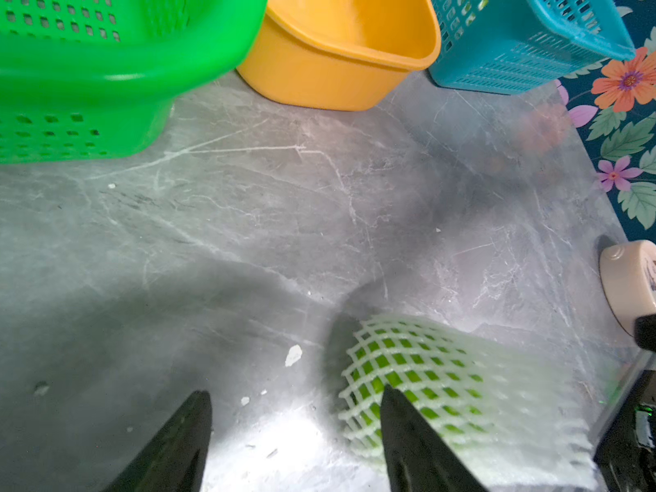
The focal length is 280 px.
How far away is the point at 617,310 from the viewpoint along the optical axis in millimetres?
411

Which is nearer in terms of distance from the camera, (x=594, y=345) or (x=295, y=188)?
(x=295, y=188)

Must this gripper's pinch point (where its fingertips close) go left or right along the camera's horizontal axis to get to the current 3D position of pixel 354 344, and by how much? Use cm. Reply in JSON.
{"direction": "right", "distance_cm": 2.6}

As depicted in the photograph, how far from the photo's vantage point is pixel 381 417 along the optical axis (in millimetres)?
101

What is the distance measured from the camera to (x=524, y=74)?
1.150 ft

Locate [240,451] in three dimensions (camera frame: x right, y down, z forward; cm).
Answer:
(-4.5, 9.8, 13.6)

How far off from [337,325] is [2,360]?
0.163 m

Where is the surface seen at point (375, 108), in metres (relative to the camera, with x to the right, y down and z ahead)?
(0.043, -0.122, 0.266)

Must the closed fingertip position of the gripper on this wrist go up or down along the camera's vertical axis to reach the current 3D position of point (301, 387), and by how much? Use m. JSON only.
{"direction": "down", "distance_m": 0.027}

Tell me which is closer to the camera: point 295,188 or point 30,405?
point 30,405

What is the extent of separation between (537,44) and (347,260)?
275 mm

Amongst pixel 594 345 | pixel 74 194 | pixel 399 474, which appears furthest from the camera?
pixel 594 345

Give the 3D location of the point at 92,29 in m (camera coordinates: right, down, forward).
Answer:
(-0.138, -0.119, 0.148)

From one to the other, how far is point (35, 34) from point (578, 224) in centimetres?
60.3

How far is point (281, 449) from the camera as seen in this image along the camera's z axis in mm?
147

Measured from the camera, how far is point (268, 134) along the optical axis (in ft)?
0.644

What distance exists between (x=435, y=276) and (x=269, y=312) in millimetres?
152

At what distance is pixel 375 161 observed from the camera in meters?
0.246

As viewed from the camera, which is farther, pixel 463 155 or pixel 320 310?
pixel 463 155

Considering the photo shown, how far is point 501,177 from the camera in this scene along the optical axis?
13.94 inches

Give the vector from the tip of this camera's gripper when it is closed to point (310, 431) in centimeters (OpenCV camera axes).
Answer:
(-0.2, 4.9, 6.3)

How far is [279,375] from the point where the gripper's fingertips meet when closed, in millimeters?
67

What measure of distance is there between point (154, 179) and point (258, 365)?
115 millimetres

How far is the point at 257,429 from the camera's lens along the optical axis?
0.143 meters

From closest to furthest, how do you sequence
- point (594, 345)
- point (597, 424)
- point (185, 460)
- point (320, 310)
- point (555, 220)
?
point (185, 460) → point (320, 310) → point (597, 424) → point (594, 345) → point (555, 220)

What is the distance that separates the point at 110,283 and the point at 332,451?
0.490 ft

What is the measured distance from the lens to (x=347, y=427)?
0.167m
